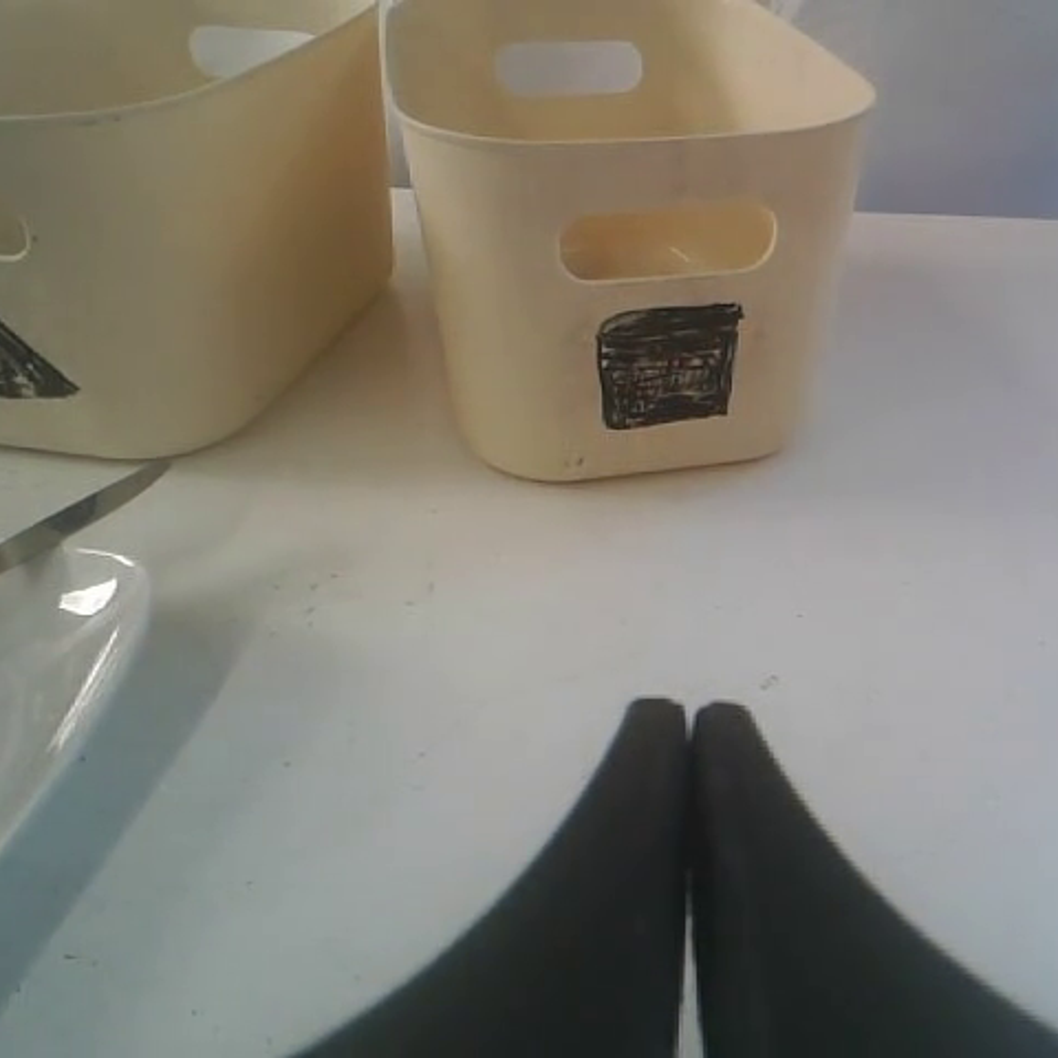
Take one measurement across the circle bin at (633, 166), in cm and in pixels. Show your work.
Real size ~ 14.6 cm
Opposite edges: (426, 240), (840, 240)
Apparent size = 840 - 426 = 414 px
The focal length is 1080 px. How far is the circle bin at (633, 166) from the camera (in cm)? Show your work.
Depth = focal length * real size / apparent size = 1080 * 14.6 / 414 = 38.1 cm
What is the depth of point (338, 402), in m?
0.475
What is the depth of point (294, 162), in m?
0.437
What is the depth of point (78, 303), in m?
0.392
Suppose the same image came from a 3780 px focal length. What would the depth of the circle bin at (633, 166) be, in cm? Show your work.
Depth = focal length * real size / apparent size = 3780 * 14.6 / 414 = 133.3 cm
